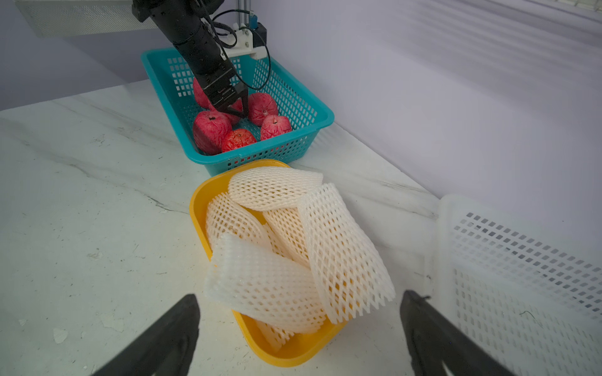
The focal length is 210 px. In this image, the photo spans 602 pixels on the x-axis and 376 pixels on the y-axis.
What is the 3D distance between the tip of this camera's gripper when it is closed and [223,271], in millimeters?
106

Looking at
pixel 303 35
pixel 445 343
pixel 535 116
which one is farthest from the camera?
pixel 303 35

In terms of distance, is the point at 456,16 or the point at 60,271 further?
the point at 456,16

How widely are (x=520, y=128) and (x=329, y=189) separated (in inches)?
13.40

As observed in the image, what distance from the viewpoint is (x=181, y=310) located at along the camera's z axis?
82 mm

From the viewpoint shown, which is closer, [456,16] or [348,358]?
[348,358]

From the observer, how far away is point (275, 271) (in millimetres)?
209

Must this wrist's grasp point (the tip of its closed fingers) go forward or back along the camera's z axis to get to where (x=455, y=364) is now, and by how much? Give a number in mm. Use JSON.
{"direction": "back", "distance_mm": 32}

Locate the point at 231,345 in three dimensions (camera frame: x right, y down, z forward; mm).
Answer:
(-78, 180, 251)

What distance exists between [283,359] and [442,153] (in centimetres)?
45.0

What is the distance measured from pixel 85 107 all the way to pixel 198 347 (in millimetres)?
524

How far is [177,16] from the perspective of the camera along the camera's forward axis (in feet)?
0.919

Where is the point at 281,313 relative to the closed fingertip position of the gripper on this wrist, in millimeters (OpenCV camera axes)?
(-16, 66, 107)

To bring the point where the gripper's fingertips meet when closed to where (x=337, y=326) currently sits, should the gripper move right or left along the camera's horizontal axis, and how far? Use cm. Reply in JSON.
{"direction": "right", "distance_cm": 4.2}

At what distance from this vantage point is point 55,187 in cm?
33.7

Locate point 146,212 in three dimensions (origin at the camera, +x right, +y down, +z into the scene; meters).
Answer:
(-0.240, 0.043, 0.335)

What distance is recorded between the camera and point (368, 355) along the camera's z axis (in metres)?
0.266

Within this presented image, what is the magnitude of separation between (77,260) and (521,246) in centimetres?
62.8

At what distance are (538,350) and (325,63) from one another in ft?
2.058

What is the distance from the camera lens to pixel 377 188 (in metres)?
0.442

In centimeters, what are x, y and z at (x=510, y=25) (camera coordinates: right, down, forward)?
(30.9, -21.3, 30.5)

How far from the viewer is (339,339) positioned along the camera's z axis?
27.1cm

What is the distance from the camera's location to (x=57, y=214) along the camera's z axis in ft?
1.022

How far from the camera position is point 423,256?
0.363m

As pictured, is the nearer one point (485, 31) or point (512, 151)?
point (485, 31)

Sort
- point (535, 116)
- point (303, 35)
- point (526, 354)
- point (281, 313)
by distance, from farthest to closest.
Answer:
point (303, 35)
point (535, 116)
point (526, 354)
point (281, 313)

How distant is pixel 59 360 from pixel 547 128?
2.252 feet
